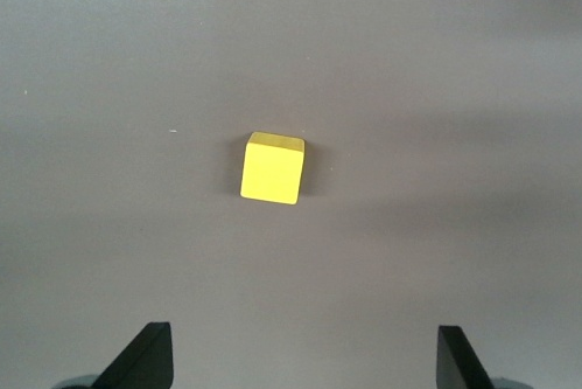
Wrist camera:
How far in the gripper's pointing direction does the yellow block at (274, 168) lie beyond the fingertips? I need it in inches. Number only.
9.0

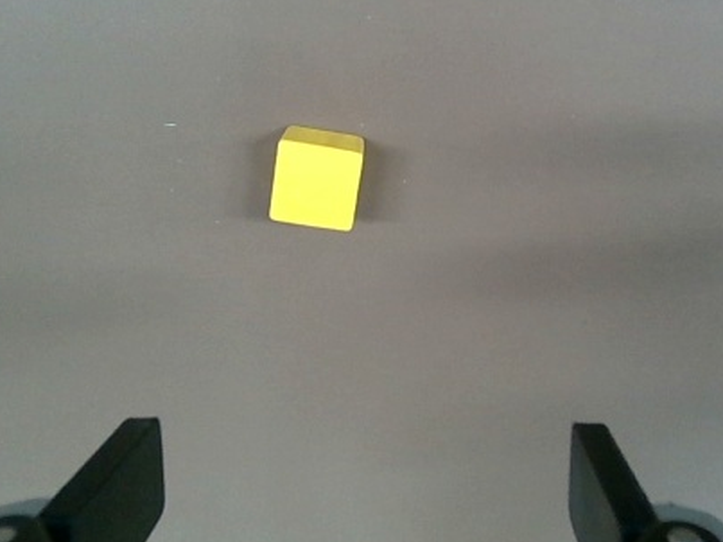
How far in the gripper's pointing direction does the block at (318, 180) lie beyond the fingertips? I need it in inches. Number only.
9.7

